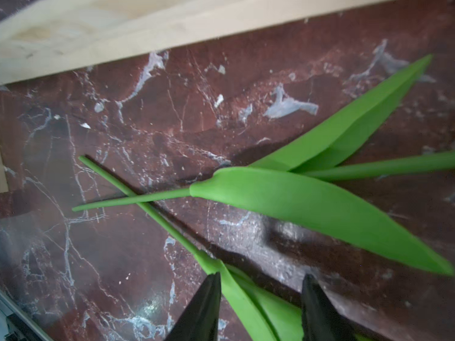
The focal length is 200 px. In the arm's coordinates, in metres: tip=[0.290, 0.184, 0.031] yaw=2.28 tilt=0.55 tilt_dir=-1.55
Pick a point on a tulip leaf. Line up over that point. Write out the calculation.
Tulip leaf: pixel (255, 313)
Spot straight below the gripper: (275, 261)
Gap right in the picture: about -0.005 m
Gap up in the picture: about -0.023 m
Picture right, in the arm's axes = (cos(yaw), sin(yaw)) = (cos(2.28), sin(2.28)) = (-0.651, 0.759)
Picture up, in the arm's axes = (-sin(yaw), cos(yaw)) = (-0.759, -0.651)
Move = gap right * picture right + gap up * picture up = -0.005 * (-0.651, 0.759) + (-0.023) * (-0.759, -0.651) = (0.021, 0.011) m
Goal = tip + move = (0.290, 0.184) + (0.021, 0.011) = (0.311, 0.195) m
Distance to move = sqrt(0.021^2 + 0.011^2) = 0.024 m
Lined up already (within 0.02 m)? 0.024 >= 0.02, so no
